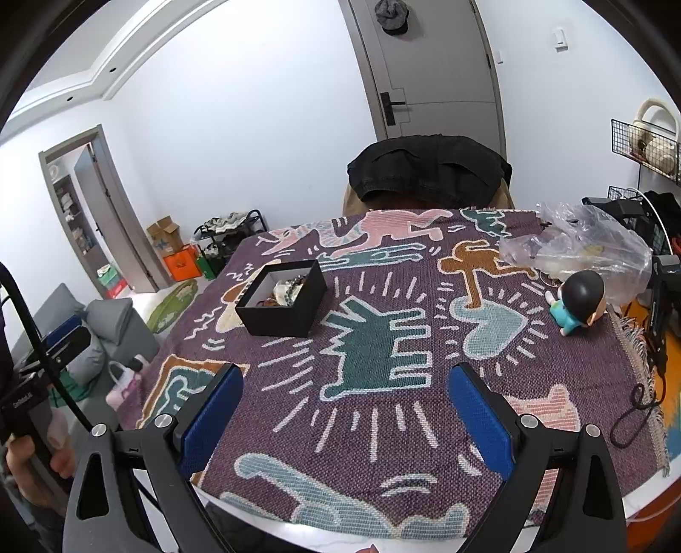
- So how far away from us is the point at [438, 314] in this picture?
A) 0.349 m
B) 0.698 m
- A
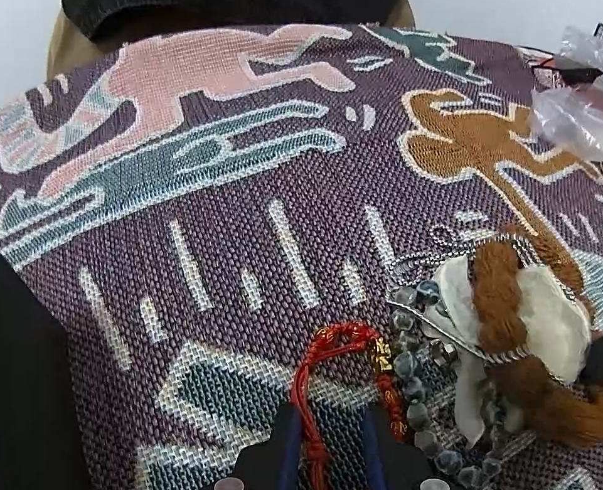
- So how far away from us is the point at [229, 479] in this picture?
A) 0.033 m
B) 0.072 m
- B
